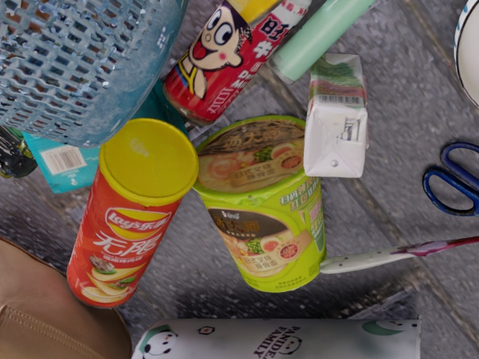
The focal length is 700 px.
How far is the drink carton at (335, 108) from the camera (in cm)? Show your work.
Opposite edges: (340, 53), (334, 177)
Real span across the view ≈ 9.2 cm
Span in pixels = √((340 - 334)² + (177 - 53)²) = 124 px
Depth = focal length × real span / span in pixels = 700 × 9.2 / 124 = 51.9 cm
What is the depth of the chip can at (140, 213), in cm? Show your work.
Opposite edges: (170, 124), (75, 296)
Real span across the view ≈ 16.4 cm
Span in pixels = √((170 - 75)² + (296 - 124)²) = 196 px
Depth = focal length × real span / span in pixels = 700 × 16.4 / 196 = 58.6 cm
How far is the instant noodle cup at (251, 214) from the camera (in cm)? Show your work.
Opposite edges: (269, 114), (267, 292)
Real span across the view ≈ 15.1 cm
Span in pixels = √((269 - 267)² + (292 - 114)²) = 178 px
Depth = focal length × real span / span in pixels = 700 × 15.1 / 178 = 59.4 cm
